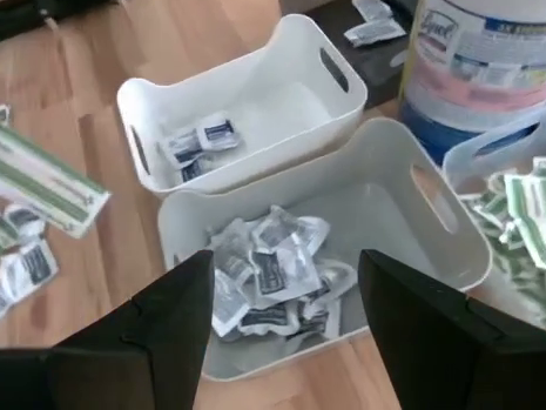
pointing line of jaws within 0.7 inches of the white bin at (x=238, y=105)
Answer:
No
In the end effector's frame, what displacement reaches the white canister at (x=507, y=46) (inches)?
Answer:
right 5.2, up 2.4 and forward 5.4
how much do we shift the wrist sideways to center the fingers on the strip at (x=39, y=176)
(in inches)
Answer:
left 5.4
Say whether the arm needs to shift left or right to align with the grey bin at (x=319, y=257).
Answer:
right
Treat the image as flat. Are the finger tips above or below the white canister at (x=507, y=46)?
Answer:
Below
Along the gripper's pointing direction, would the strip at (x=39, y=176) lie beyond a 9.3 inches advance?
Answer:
No
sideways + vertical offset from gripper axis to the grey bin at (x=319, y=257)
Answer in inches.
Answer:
right 1.6 and down 3.8
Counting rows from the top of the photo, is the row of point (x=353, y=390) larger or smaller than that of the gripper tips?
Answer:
Larger
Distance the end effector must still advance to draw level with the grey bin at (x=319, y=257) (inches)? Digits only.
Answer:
6.9
